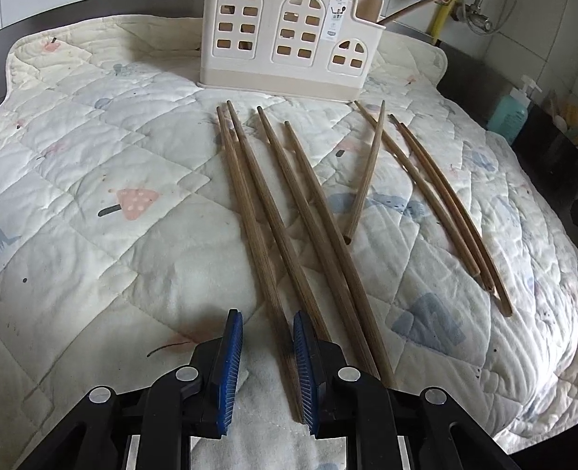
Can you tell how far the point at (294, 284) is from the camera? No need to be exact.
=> about 15 centimeters
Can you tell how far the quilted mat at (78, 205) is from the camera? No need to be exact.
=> about 15 centimeters
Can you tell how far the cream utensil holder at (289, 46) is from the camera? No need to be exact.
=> about 25 centimeters
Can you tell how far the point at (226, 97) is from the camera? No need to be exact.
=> about 27 centimeters
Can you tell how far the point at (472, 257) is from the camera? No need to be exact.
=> about 18 centimeters
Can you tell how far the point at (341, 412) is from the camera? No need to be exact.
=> about 7 centimeters
